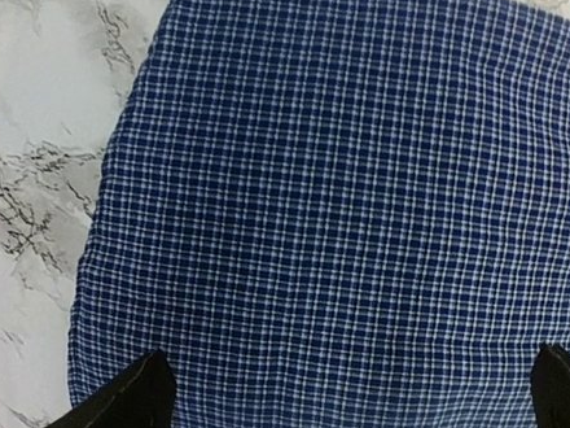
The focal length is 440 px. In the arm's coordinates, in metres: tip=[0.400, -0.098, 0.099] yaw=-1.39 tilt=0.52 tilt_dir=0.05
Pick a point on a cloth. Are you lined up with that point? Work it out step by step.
Cloth: at (380, 184)
Where the gripper would land: (338, 297)
Error right in the picture ~ 0.018 m
Error up in the picture ~ 0.048 m
Picture right, in the arm's axes = (cos(yaw), sin(yaw)) = (cos(-1.39), sin(-1.39)) = (0.180, -0.984)
Picture up, in the arm's axes = (-sin(yaw), cos(yaw)) = (0.984, 0.180)
Move = error right * picture right + error up * picture up = 0.018 * (0.180, -0.984) + 0.048 * (0.984, 0.180) = (0.050, -0.009) m
Target = tip + move = (0.400, -0.098) + (0.050, -0.009) = (0.450, -0.107) m
Distance to move = sqrt(0.050**2 + (-0.009)**2) = 0.051 m
Lined up (within 0.02 m)? 0.051 >= 0.02, so no
